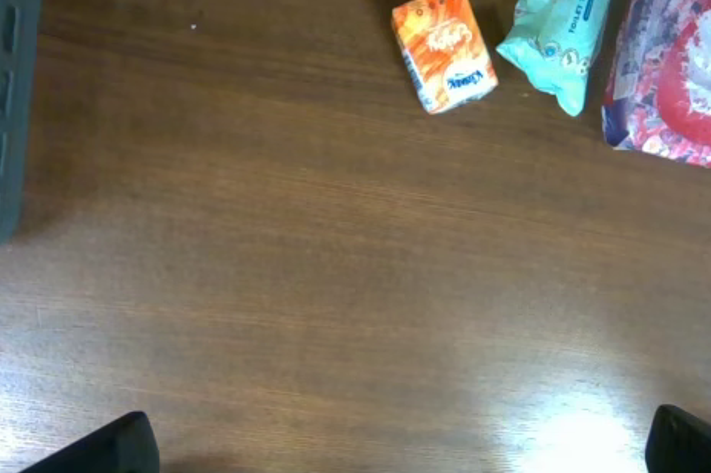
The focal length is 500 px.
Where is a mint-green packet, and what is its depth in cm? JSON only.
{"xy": [552, 43], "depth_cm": 33.8}
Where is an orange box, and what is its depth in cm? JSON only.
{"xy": [437, 29], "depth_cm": 34.2}
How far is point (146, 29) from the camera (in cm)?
33.9
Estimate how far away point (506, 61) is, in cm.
38.0
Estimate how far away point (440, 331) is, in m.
0.398
